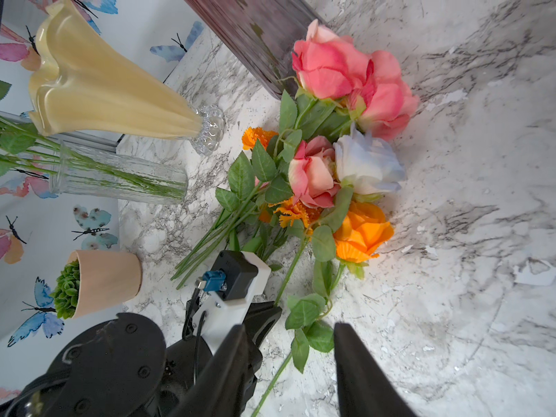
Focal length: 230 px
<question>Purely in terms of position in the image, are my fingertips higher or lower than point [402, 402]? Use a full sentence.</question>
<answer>The fingertips are higher in the image.</answer>
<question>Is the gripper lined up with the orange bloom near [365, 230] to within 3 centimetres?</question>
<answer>nope</answer>
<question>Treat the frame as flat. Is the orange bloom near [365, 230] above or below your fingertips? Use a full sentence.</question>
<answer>In the frame, the orange bloom near [365, 230] is above the fingertips.</answer>
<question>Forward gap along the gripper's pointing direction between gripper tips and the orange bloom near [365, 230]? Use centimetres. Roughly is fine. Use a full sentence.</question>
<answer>The approach-axis offset between the TCP and the orange bloom near [365, 230] is 12 centimetres.</answer>
